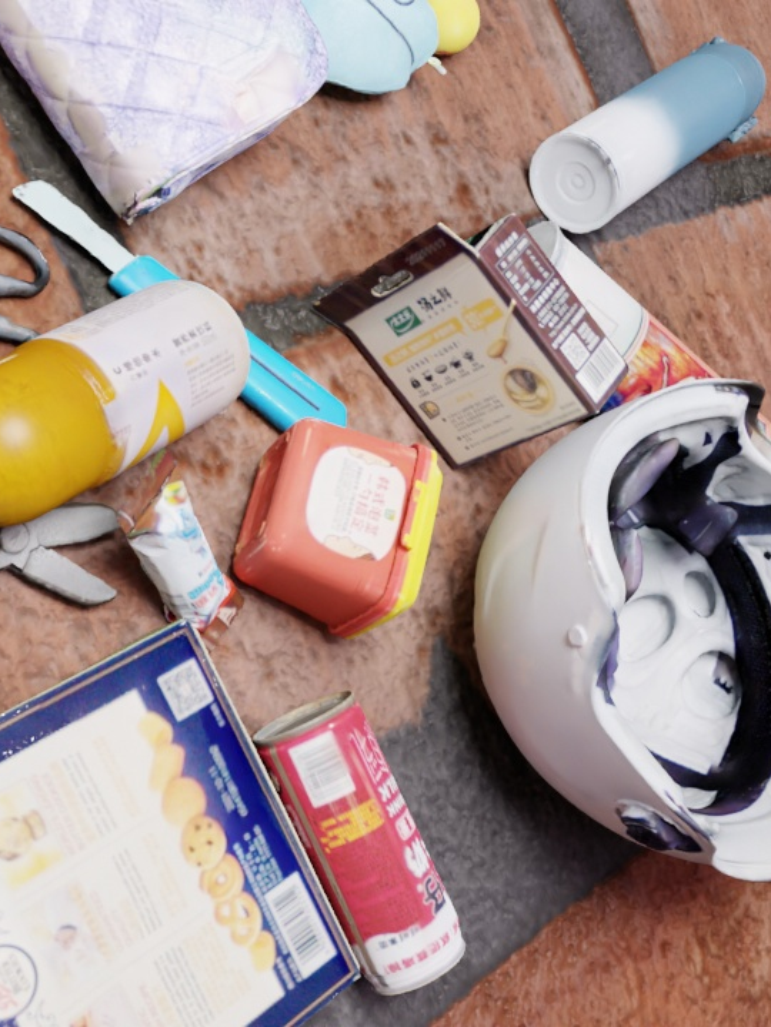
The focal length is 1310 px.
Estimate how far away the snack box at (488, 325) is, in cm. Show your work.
Edges: (404, 244), (542, 435)
Actual size parallel to the image plane ≈ 12.4 cm
Size in the image = √((542 − 404)² + (435 − 244)²) = 236 px
Distance from the camera = focal length × actual size / size in the image = 1310 × 12.4 / 236 = 68.8 cm
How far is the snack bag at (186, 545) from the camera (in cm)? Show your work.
Edges: (147, 484), (219, 637)
Actual size parallel to the image plane ≈ 7.6 cm
Size in the image = √((219 − 147)² + (637 − 484)²) = 169 px
Distance from the camera = focal length × actual size / size in the image = 1310 × 7.6 / 169 = 58.9 cm
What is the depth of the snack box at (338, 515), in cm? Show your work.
Edges: (380, 438), (331, 634)
Actual size parallel to the image plane ≈ 9.8 cm
Size in the image = √((380 − 331)² + (634 − 438)²) = 202 px
Distance from the camera = focal length × actual size / size in the image = 1310 × 9.8 / 202 = 63.6 cm
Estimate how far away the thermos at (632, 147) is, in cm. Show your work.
Edges: (538, 206), (760, 63)
Actual size parallel to the image plane ≈ 17.5 cm
Size in the image = √((760 − 538)² + (206 − 63)²) = 264 px
Distance from the camera = focal length × actual size / size in the image = 1310 × 17.5 / 264 = 86.8 cm
